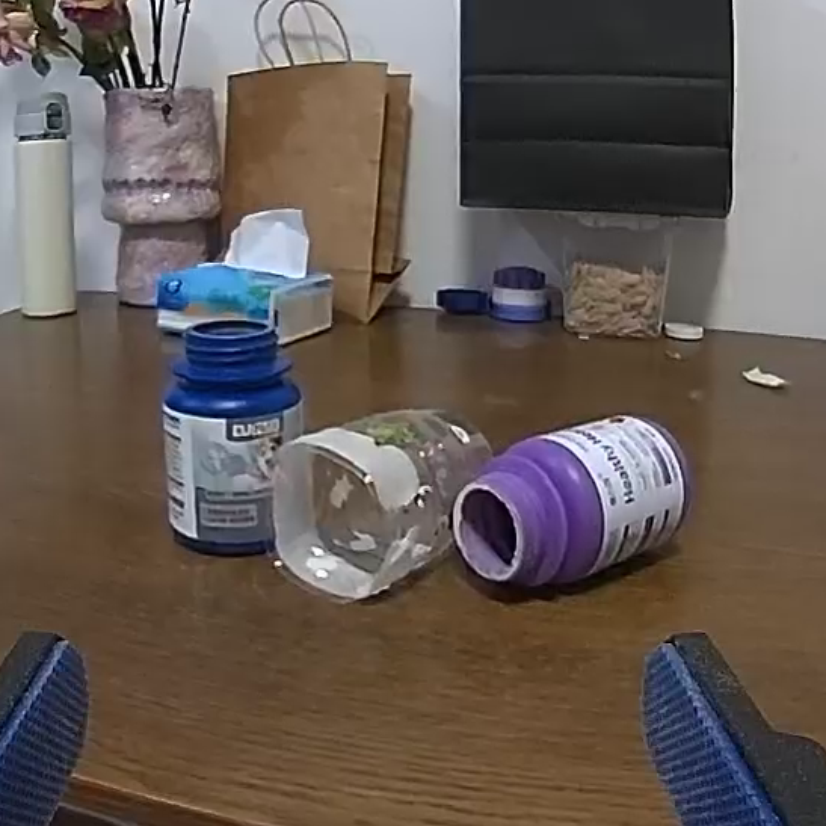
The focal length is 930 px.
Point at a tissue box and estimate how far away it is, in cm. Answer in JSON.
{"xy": [215, 290], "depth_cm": 81.7}
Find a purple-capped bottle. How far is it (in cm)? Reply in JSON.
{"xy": [576, 502], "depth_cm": 35.9}
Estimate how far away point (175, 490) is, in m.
0.413
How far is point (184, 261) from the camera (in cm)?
99.1
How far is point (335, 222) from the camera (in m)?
0.923
